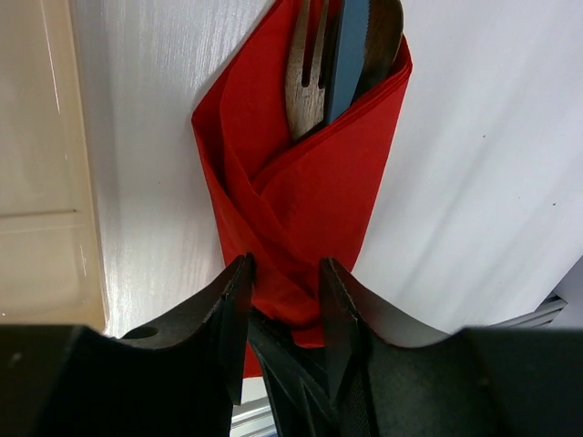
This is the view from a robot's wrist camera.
The distance from the camera to the point at x=75, y=153 exceeds that to the point at x=492, y=341 by 9.4 cm.
The distance from the camera to the point at x=128, y=311 exceeds that to the point at x=80, y=356 by 14.8 cm.
The distance from the camera to the point at x=547, y=168 exceeds that to the point at x=367, y=98 by 14.8 cm.
The actual distance between the point at x=367, y=98 and the point at x=80, y=356 is close to 14.3 cm.
The estimated depth of the point at x=98, y=299 from the camera is 16.7 cm.
The estimated distance from the point at x=128, y=311 to the point at x=75, y=153 is 8.9 cm.
